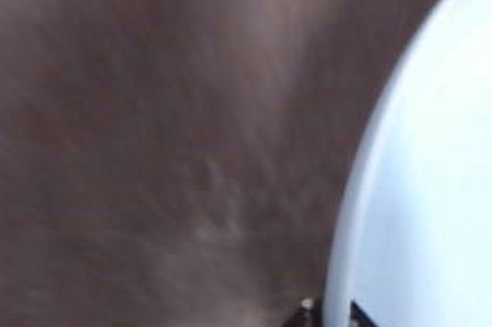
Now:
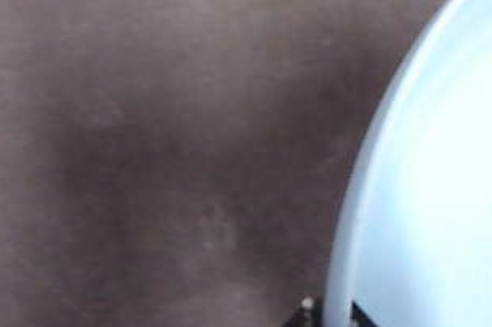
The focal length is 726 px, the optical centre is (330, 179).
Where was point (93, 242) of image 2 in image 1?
[24, 222]
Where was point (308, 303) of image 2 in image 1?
on the gripper
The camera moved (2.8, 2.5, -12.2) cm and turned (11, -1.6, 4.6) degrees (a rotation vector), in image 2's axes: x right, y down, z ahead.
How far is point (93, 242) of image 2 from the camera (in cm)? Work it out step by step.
Match in image 1: (24, 222)
Lens distortion: small
Corrected for the turn = (24, 222) rotated by (-11, 1.6, -4.6) degrees = (48, 388)
Parallax in y = 388 - 242 = 146 px
Pixels from centre = 388 - 179 = 209 px
Depth = (focal length * move down - pixels from centre * move ahead) / parallax = (726 * 2.5 - 209 * (-12.2)) / 146 = (1815 - (-2549.8)) / 146 = 4364.8 / 146 = 29.9 cm
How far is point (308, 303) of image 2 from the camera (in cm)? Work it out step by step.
Match in image 1: it moves with the camera, so can't triangulate
Estimated depth ≈ 13.0 cm
